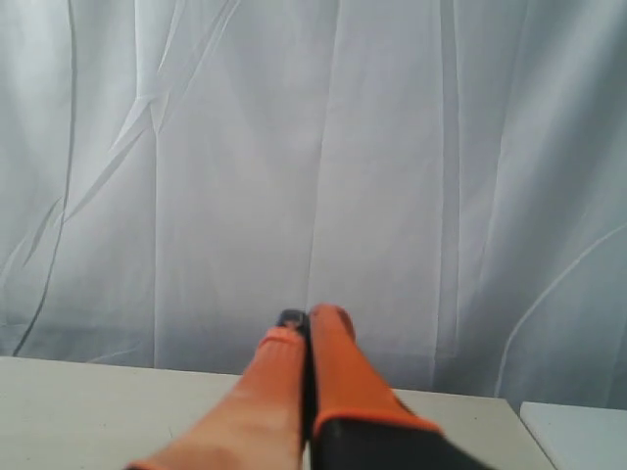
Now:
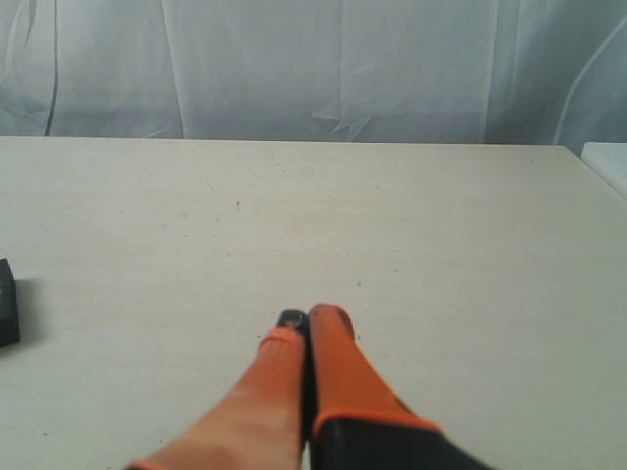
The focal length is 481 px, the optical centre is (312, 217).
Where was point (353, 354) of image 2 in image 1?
on the gripper
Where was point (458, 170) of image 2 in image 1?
hidden
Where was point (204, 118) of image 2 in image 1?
[176, 340]
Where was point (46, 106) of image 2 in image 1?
[27, 319]
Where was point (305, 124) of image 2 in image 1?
hidden
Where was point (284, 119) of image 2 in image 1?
[251, 347]
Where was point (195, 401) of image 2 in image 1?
out of view
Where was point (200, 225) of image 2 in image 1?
out of view
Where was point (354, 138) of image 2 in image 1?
hidden
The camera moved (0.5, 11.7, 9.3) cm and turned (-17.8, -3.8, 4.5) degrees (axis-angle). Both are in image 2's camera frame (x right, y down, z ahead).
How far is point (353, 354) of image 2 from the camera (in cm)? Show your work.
In image 1: it moves with the camera, so can't triangulate
Depth ~ 9.3 cm
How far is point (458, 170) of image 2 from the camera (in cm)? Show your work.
In image 1: hidden, so can't triangulate
Depth ~ 62.9 cm
